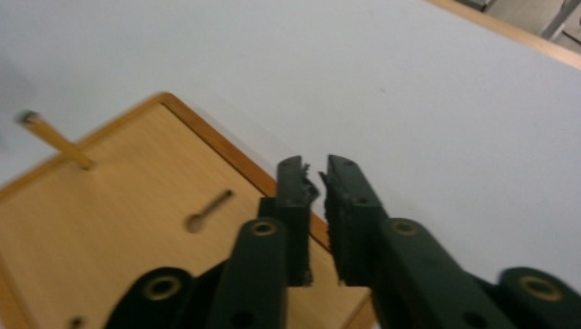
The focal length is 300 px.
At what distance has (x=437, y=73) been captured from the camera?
229 millimetres

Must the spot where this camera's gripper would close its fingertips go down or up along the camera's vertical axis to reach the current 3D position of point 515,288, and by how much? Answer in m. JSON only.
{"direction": "down", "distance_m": 0.017}

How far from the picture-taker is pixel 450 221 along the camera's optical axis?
16.3 cm

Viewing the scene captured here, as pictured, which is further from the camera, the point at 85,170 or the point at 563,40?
the point at 563,40

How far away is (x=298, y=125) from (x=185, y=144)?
74mm

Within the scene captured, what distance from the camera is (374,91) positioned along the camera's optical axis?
217 millimetres

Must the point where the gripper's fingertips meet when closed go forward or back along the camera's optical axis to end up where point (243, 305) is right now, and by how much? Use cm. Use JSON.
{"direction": "back", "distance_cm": 6.3}

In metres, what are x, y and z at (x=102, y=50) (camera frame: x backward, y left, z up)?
(-0.235, 0.149, 0.091)

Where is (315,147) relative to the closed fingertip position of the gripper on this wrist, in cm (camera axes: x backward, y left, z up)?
(-7.7, -0.8, 1.7)

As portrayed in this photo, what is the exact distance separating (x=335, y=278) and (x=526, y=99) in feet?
0.649

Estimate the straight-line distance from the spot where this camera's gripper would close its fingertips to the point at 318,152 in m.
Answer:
0.076

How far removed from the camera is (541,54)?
245 mm

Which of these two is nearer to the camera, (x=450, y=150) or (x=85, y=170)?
(x=85, y=170)

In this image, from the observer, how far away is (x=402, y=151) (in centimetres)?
18.8

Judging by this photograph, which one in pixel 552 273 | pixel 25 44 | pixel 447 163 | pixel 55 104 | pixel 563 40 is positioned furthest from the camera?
pixel 563 40

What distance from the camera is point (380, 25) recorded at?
0.856 feet

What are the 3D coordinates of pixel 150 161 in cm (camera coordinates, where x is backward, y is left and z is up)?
(-15.7, 7.4, 0.2)

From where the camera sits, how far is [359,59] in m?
0.236

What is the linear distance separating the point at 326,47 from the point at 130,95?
0.505 feet

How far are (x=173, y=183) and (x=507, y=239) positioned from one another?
179mm

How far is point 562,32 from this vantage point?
138.4 centimetres

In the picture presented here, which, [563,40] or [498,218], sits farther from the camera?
[563,40]

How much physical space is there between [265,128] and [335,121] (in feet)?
0.155

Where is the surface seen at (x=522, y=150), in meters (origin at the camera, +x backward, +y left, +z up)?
(-0.190, -0.150, 0.009)

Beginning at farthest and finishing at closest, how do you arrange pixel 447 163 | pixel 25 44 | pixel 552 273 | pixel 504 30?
pixel 504 30 > pixel 25 44 > pixel 447 163 > pixel 552 273

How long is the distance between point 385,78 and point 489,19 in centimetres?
14.3

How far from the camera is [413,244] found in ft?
0.213
